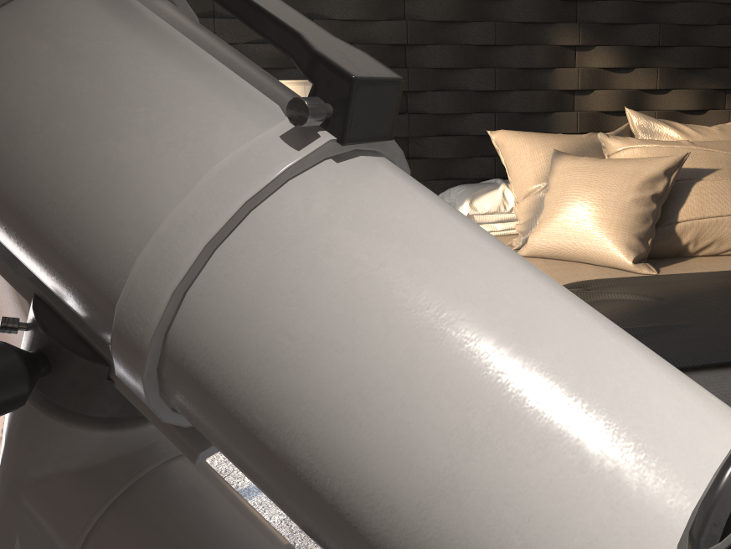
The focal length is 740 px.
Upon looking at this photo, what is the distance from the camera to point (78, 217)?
0.67ft

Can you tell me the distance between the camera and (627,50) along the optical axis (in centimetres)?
329

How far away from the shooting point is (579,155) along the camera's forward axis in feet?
9.04

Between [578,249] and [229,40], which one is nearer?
[578,249]

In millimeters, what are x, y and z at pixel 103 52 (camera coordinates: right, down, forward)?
(-72, -62, 216)

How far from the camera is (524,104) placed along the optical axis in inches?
130

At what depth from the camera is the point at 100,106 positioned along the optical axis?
0.21 metres

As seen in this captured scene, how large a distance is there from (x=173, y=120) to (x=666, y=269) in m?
2.38

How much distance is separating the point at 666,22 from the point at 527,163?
1.21 metres

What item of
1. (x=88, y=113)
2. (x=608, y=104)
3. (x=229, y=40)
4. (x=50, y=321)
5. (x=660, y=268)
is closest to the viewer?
(x=88, y=113)

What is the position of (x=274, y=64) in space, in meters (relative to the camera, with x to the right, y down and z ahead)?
(-0.38, -0.89, 3.16)

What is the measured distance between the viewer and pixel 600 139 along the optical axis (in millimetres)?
2739

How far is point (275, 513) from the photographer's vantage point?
2.22m

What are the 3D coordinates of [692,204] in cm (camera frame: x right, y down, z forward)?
(113, -24, 243)

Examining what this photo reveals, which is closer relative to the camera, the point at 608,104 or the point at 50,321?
the point at 50,321

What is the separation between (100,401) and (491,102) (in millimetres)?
3247

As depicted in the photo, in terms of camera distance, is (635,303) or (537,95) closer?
(635,303)

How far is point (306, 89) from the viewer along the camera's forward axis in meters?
2.55

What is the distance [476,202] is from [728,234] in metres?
0.98

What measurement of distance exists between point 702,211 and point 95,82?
8.32ft

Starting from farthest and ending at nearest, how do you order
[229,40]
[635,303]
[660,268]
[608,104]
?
[608,104] > [229,40] > [660,268] > [635,303]

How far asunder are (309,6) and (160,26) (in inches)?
123

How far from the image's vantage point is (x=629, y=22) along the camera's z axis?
128 inches
